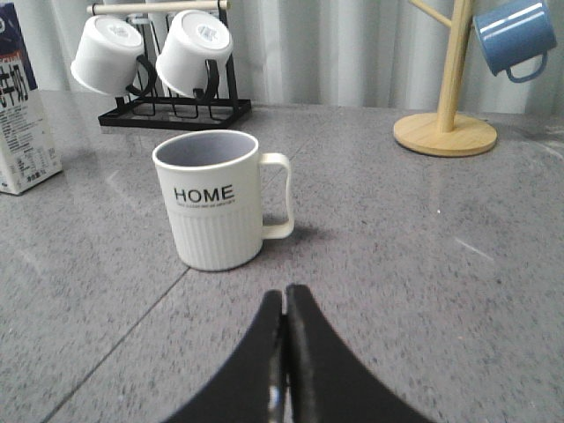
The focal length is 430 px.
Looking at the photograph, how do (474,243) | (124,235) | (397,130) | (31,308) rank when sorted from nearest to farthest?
(31,308), (474,243), (124,235), (397,130)

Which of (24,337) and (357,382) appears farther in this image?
(24,337)

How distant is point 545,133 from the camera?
57.4 centimetres

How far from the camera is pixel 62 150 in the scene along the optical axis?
2.080ft

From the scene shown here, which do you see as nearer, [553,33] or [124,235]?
[124,235]

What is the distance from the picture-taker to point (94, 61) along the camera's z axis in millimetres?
629

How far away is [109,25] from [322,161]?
37.3cm

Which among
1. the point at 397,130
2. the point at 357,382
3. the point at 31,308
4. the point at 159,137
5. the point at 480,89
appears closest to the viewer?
the point at 357,382

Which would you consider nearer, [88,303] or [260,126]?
[88,303]

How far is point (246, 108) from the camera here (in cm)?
72.6

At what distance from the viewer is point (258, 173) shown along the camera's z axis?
0.344 metres

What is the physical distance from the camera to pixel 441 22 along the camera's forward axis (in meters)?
0.508

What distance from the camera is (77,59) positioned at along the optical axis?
64.7 cm

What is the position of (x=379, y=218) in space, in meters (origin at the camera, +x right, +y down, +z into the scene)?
(0.096, 0.016, 0.418)

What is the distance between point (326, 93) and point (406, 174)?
0.332m

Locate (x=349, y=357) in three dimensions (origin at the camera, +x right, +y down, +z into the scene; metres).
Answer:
(0.013, 0.028, 0.079)

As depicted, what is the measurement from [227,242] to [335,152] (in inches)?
10.56

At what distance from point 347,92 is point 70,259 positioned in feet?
1.732

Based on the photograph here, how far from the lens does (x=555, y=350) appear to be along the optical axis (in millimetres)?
271

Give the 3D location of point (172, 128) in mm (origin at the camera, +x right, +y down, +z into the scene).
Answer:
(-168, -115, 681)

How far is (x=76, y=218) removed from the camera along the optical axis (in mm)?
456

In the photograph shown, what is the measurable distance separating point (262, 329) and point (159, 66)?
59.3 cm

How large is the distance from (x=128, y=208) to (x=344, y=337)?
28.4 cm
